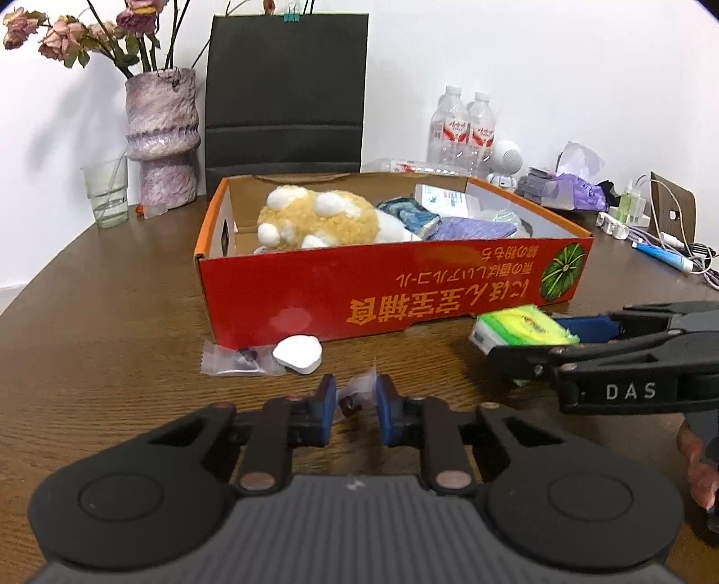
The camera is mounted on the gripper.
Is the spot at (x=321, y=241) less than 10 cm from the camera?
no
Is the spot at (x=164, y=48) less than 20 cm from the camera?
no
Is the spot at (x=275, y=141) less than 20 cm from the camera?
no
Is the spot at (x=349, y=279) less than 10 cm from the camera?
no
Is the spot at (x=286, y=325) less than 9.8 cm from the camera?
no
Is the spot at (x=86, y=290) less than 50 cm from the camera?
yes
